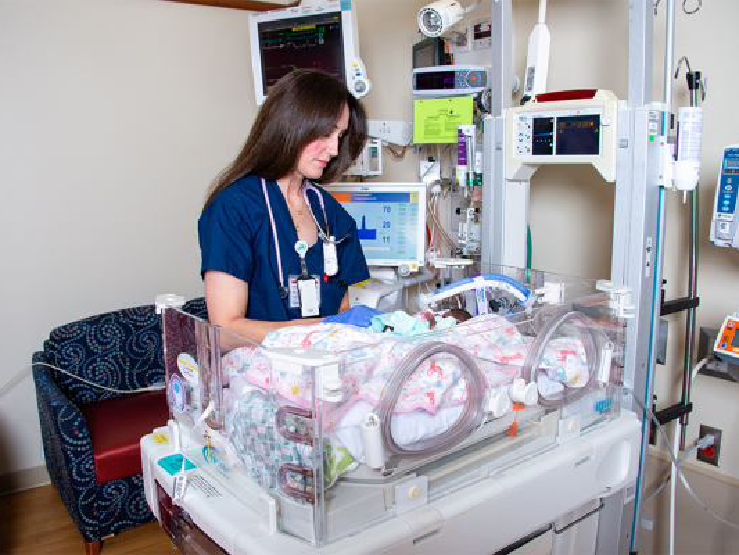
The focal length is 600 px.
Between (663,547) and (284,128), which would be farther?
(663,547)

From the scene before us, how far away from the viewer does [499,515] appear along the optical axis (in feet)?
3.53

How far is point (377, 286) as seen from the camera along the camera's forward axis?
276 centimetres

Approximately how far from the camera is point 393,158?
328 centimetres

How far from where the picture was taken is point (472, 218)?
2.47m

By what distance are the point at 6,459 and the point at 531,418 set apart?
2.47m

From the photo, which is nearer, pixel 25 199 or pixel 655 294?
pixel 655 294

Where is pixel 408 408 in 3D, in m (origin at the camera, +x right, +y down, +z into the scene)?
(0.06, 0.21, 0.95)

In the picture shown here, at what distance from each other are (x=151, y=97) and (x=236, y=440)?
2.26 m

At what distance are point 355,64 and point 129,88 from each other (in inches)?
41.6

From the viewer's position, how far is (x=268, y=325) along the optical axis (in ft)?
4.35

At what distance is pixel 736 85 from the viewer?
1.91 meters

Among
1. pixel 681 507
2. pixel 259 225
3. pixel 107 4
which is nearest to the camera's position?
pixel 259 225

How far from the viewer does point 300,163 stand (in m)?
1.58

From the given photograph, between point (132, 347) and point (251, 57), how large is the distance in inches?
56.5

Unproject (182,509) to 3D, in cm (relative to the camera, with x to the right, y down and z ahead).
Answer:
(-35, 43, 110)

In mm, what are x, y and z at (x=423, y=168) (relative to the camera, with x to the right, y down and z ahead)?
(270, -545, 3029)

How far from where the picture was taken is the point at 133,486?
221cm

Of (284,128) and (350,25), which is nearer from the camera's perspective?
(284,128)

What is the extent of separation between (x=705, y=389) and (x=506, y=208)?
0.94 metres

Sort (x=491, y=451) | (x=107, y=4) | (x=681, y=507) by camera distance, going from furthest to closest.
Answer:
(x=107, y=4), (x=681, y=507), (x=491, y=451)

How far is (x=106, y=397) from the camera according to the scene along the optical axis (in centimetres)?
258

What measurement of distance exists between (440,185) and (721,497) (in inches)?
69.9
